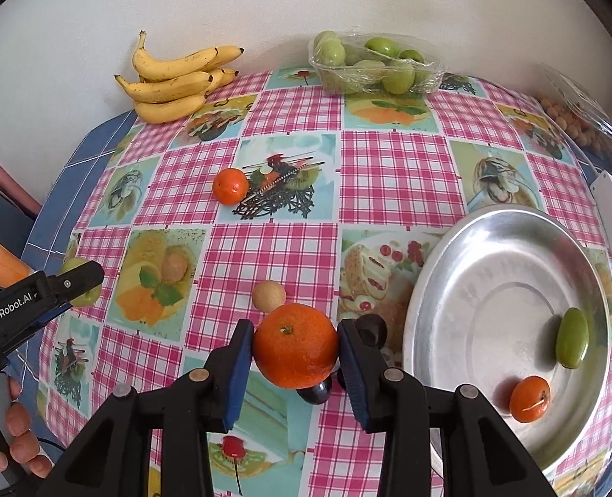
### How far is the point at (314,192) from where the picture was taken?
about 248 mm

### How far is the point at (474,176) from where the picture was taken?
about 229 mm

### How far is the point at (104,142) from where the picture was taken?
about 422 mm

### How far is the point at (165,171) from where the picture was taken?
about 307 mm

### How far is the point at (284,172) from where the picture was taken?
about 266 mm

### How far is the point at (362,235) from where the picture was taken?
about 220 mm

